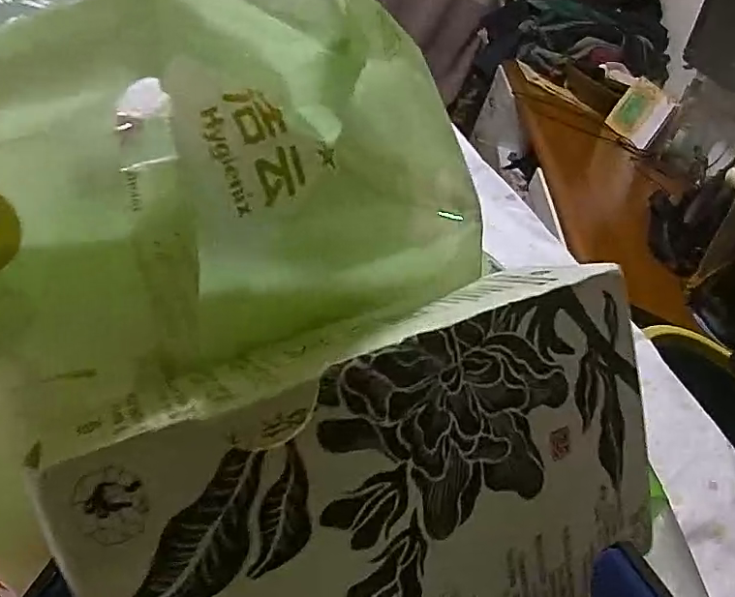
Tell me how far it is between the surface at (584, 501) and the surface at (727, 214). I need it in cm.
89.5 centimeters

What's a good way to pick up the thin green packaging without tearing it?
Grip it gently and avoid sharp edges.

Guess how far the flat-sided cardboard tea carton at (354, 517) is from the lens. I need it in cm.
9.1 centimeters

Distance from the surface at (320, 444) to the surface at (705, 581), in cm?
22.7 centimeters

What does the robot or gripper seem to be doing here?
Possibly handling or sorting packaged items.

Distance between the flat-sided cardboard tea carton at (354, 517) and the surface at (664, 162) please
I need it in cm.
190.5 centimeters

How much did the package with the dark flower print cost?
Can't tell from the photo.

